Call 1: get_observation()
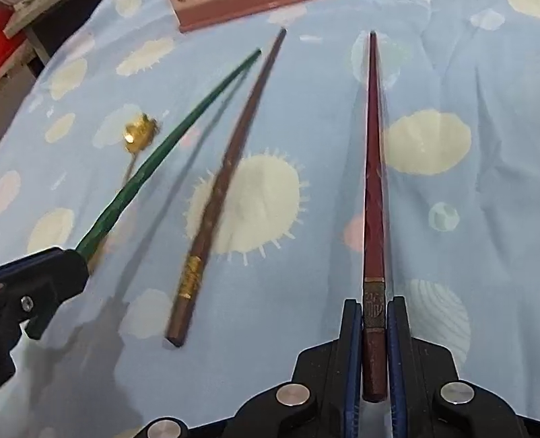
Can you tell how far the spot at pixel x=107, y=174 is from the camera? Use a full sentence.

From where the picture was taken, the spot at pixel x=107, y=174 is about 27.3 cm away.

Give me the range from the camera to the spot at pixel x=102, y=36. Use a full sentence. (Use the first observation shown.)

The distance between the lens and the spot at pixel x=102, y=36 is 45.6 cm.

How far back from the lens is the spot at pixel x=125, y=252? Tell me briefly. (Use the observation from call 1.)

The spot at pixel x=125, y=252 sits 21.9 cm from the camera.

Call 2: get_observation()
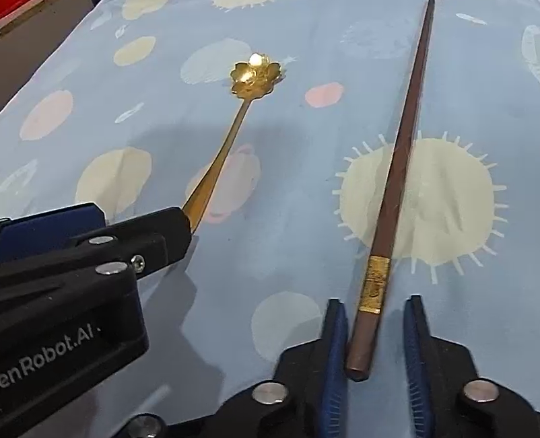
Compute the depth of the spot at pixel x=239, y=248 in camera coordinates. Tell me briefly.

The spot at pixel x=239, y=248 sits 15.7 cm from the camera.

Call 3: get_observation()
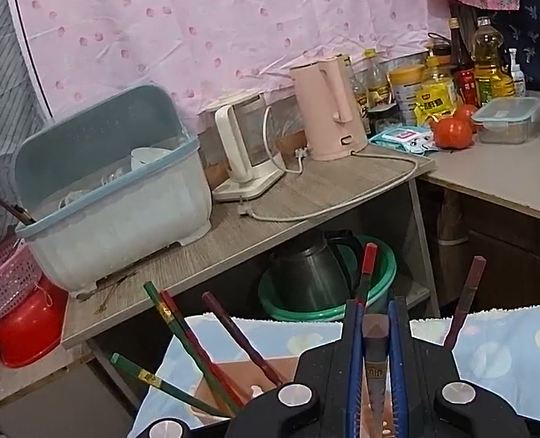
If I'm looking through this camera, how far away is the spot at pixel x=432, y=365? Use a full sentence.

The estimated depth of the spot at pixel x=432, y=365 from the camera is 8.4 cm.

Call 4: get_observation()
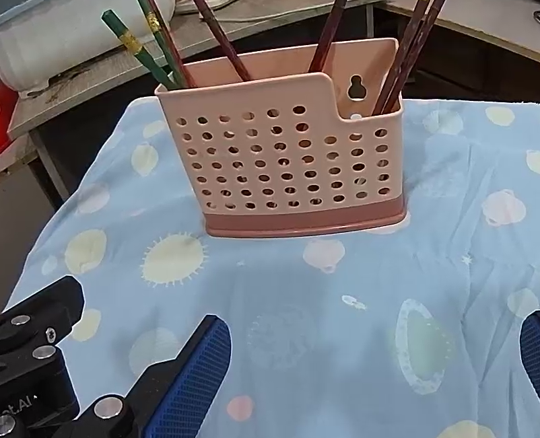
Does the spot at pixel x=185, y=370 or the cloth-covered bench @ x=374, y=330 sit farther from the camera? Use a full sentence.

When the spot at pixel x=185, y=370 and the cloth-covered bench @ x=374, y=330 are compared by camera distance, the farther is the cloth-covered bench @ x=374, y=330.

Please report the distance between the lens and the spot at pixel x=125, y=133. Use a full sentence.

From the viewpoint of this photo, the spot at pixel x=125, y=133 is 57.5 cm away.

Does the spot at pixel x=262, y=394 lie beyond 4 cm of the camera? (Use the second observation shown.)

yes

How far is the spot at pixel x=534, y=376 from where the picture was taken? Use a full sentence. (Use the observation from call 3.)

Relative to the camera, the spot at pixel x=534, y=376 sits at a depth of 34.0 cm.

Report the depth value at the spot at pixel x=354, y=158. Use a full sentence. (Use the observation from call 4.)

The scene depth at the spot at pixel x=354, y=158 is 31.7 cm.

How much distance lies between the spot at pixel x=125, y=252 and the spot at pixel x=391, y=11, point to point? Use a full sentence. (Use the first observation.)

The straight-line distance between the spot at pixel x=125, y=252 and the spot at pixel x=391, y=11 is 24.5 cm.

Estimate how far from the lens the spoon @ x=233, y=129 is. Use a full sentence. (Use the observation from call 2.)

As far as I can tell, the spoon @ x=233, y=129 is 20.2 cm from the camera.

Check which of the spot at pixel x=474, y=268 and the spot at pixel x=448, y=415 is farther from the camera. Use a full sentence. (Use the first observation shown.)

As for the spot at pixel x=474, y=268 and the spot at pixel x=448, y=415, the farther away is the spot at pixel x=474, y=268.

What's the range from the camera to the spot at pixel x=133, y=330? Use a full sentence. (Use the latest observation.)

Relative to the camera, the spot at pixel x=133, y=330 sits at a depth of 33.2 cm.

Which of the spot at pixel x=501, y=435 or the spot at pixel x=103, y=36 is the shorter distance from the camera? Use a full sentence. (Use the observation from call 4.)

Comparing the spot at pixel x=501, y=435 with the spot at pixel x=103, y=36, the nearer to the camera is the spot at pixel x=501, y=435.

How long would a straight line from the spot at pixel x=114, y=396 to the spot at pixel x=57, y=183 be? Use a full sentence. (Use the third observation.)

The estimated distance from the spot at pixel x=57, y=183 to the spot at pixel x=114, y=396 is 48.2 cm.

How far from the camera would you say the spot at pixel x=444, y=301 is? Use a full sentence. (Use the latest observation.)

Seen from the camera, the spot at pixel x=444, y=301 lies at a depth of 28.3 cm.

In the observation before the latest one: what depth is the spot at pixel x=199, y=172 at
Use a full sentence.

From the lens, the spot at pixel x=199, y=172 is about 81.6 cm away.

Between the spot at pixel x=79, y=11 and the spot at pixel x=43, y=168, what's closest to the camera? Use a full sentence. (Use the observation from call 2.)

For the spot at pixel x=79, y=11 versus the spot at pixel x=43, y=168, closer to the camera is the spot at pixel x=43, y=168.

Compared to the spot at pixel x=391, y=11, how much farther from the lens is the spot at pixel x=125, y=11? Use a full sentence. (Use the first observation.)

With the spot at pixel x=391, y=11 set to zero depth, the spot at pixel x=125, y=11 sits at 19.6 cm.

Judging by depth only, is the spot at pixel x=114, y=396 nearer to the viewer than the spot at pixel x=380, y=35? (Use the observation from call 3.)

yes

